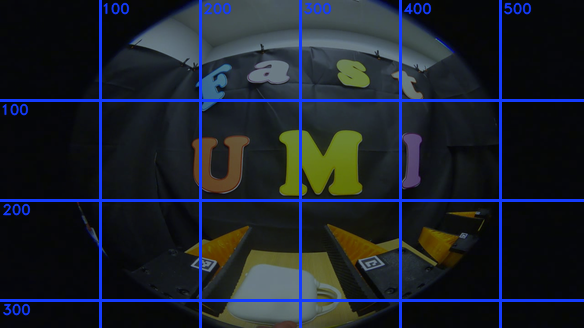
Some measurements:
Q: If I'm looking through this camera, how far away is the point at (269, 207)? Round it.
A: approx. 56 cm
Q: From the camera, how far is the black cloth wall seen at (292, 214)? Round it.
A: approx. 55 cm
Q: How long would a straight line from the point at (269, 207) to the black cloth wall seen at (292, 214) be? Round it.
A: approx. 9 cm
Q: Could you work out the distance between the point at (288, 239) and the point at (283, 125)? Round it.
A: approx. 55 cm
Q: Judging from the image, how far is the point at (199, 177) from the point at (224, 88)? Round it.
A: approx. 53 cm
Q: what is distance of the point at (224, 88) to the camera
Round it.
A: approx. 59 cm
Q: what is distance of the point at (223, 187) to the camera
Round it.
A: approx. 57 cm
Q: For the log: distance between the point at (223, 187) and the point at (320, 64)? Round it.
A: approx. 82 cm
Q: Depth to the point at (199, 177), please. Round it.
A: approx. 58 cm
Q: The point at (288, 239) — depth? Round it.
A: approx. 55 cm
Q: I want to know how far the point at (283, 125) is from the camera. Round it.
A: approx. 56 cm
